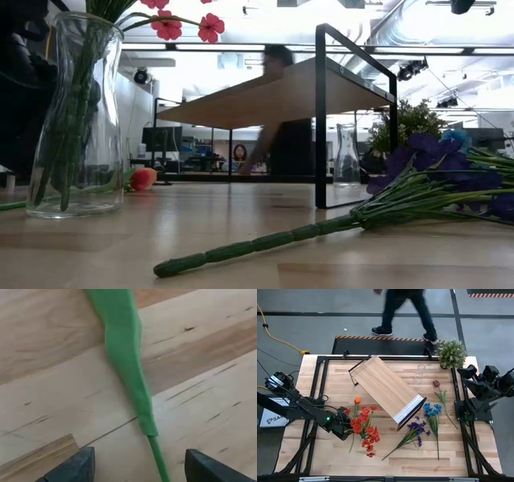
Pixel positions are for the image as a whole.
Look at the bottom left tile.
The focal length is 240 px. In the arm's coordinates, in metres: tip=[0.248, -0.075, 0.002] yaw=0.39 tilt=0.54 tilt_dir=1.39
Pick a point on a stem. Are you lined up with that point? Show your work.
Stem: pixel (138, 410)
Where the gripper would land: (136, 459)
Offset right in the picture ≈ 0.000 m
Offset up in the picture ≈ 0.024 m
Picture right, in the arm's axes = (cos(yaw), sin(yaw)) = (cos(0.39), sin(0.39)) = (0.925, 0.380)
Picture up, in the arm's axes = (-sin(yaw), cos(yaw)) = (-0.380, 0.925)
Move = offset right · picture right + offset up · picture up = 0.000 · (0.925, 0.380) + 0.024 · (-0.380, 0.925) = (-0.009, 0.022) m
Target = tip + move = (0.248, -0.075) + (-0.009, 0.022) = (0.239, -0.053) m
Distance to move = √((-0.009)² + 0.022²) = 0.024 m
Lined up (within 0.02 m)? 0.024 ≥ 0.02, so no
